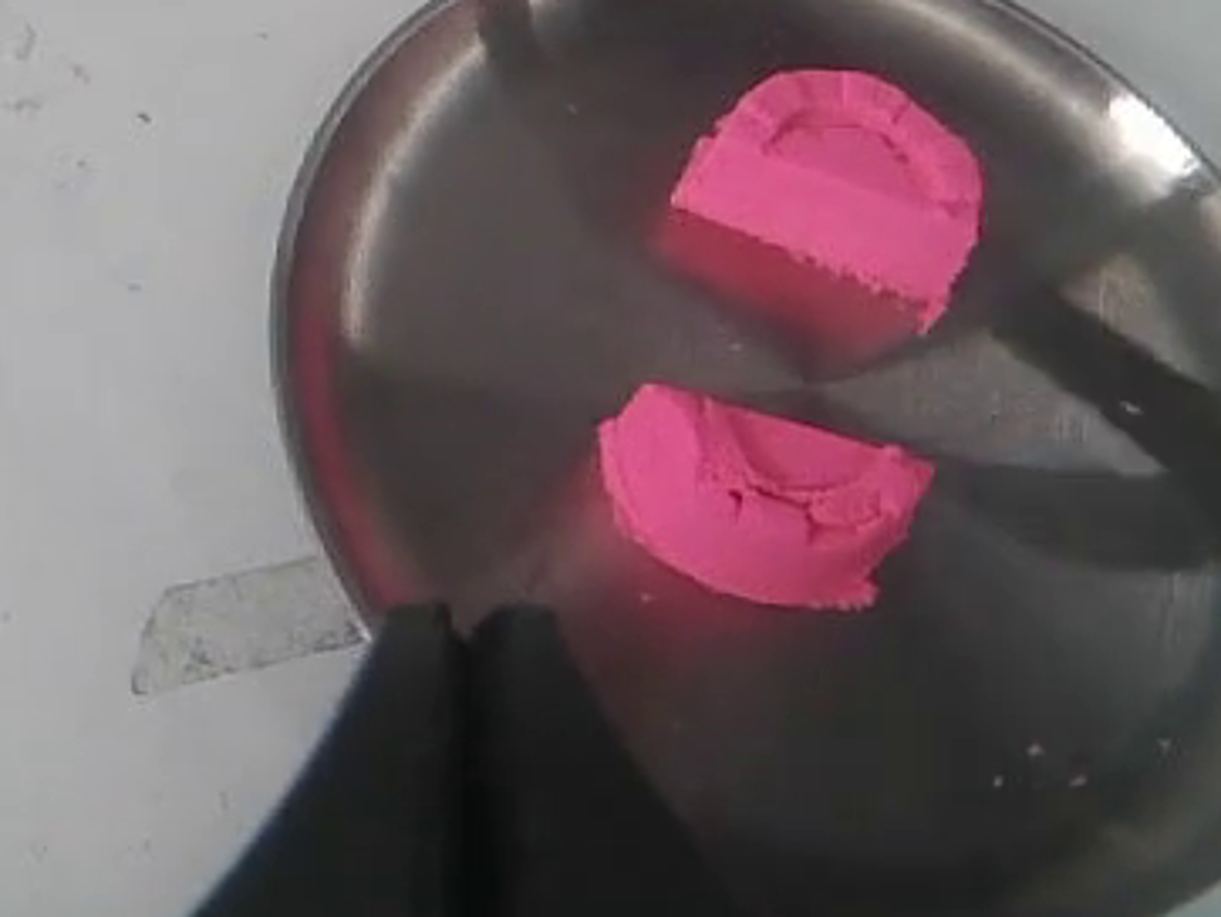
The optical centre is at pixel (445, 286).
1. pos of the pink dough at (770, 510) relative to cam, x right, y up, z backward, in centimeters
(6.5, -4.6, -33.6)
